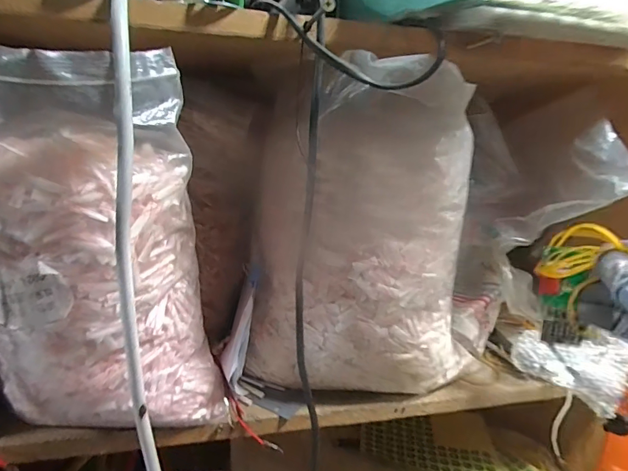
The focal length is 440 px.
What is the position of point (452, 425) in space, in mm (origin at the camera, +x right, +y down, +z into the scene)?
(175, 243, 576)

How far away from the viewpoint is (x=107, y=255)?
266mm

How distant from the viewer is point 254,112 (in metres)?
0.37

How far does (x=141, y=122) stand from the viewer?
0.25 meters

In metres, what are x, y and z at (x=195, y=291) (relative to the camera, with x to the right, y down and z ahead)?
(-0.095, 0.044, 0.338)

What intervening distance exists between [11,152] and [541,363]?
446mm

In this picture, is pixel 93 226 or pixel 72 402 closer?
pixel 93 226

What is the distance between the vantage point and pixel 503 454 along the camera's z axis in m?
0.53

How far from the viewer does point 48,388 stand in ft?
0.93

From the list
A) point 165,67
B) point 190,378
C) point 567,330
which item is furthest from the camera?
point 567,330

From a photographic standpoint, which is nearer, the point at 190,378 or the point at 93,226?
the point at 93,226

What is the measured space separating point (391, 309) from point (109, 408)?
0.21m

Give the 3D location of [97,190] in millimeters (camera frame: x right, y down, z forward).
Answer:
(-135, -28, 261)

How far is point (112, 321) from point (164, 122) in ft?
0.45

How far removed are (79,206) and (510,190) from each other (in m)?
0.42

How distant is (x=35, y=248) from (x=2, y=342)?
0.08 metres

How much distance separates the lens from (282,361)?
0.37 m

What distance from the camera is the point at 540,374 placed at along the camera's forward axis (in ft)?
1.36

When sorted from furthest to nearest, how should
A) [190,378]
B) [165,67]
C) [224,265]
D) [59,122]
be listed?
1. [224,265]
2. [190,378]
3. [165,67]
4. [59,122]

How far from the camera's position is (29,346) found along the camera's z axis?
0.27 m

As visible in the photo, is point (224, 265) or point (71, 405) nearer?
point (71, 405)

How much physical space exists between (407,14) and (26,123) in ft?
0.84

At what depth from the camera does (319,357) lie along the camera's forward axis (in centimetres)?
34.7
